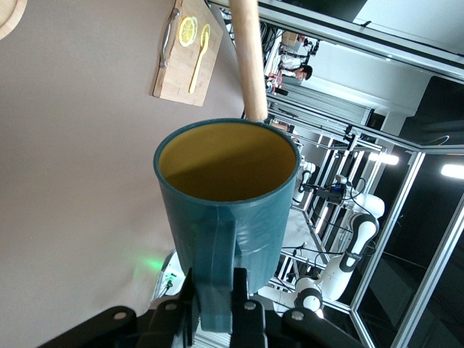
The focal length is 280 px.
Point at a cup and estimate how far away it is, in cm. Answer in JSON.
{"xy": [226, 170], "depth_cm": 19.4}
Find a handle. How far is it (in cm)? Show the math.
Location: (245, 19)
Opposite edges: (238, 61), (262, 59)
Size in the image = sqrt((262 - 238)^2 + (61 - 59)^2) = 24 px
Physical size: about 1.9 cm
Distance from the camera = focal length * physical size / size in the image = 280 * 1.9 / 24 = 22.2 cm
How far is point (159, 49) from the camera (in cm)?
55.4
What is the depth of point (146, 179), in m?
0.726
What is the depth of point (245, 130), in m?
0.180
